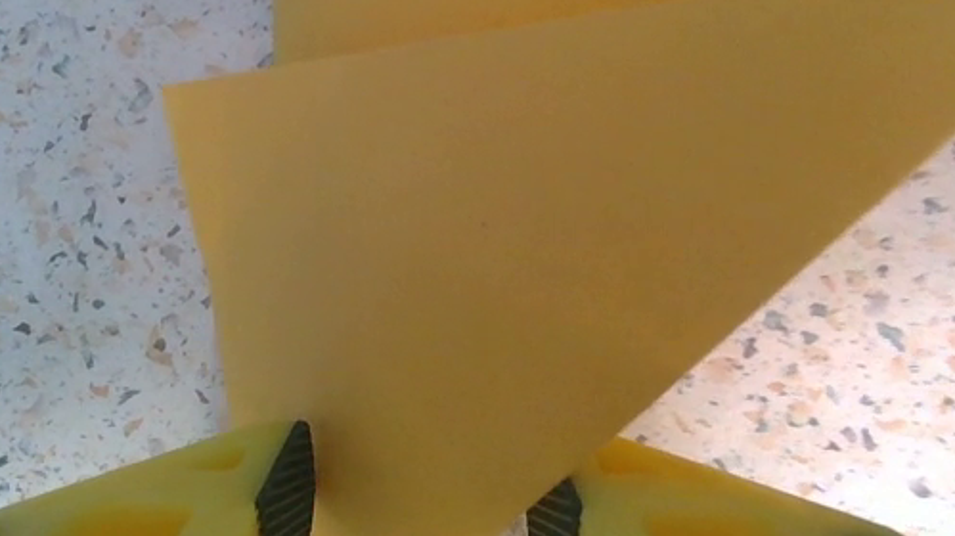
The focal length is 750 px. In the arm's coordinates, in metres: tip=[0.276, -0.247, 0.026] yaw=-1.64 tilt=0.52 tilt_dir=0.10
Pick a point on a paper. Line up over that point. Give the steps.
Paper: at (477, 240)
Going straight down, the gripper lands at: (420, 451)
Gap right in the image ≈ 0.008 m
Gap up in the image ≈ 0.028 m
Image right, in the arm's axes = (cos(yaw), sin(yaw)) = (cos(-1.64), sin(-1.64)) = (-0.069, -0.998)
Image up, in the arm's axes = (-sin(yaw), cos(yaw)) = (0.998, -0.069)
Move = gap right × image right + gap up × image up = 0.008 × (-0.069, -0.998) + 0.028 × (0.998, -0.069) = (0.027, -0.010) m
Target = tip + move = (0.276, -0.247) + (0.027, -0.010) = (0.303, -0.257) m
Length of the move = √(0.027² + (-0.010)²) = 0.029 m
Already lined up (within 0.02 m)? 0.029 ≥ 0.02, so no
